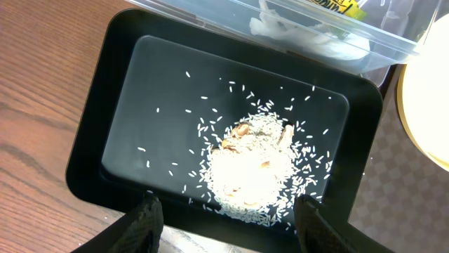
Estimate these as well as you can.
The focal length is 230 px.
[request] Determine whether the black tray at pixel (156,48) is positioned to the right of the gripper in the frame. (Y/N)
[reply] N
[request] Teleop question: on the wrist feed, do I drive up or down to aim at the black tray?
[reply] Up
[request] How far must I push the gripper forward so the fingertips line up with the black tray?
[reply] 18.9 cm
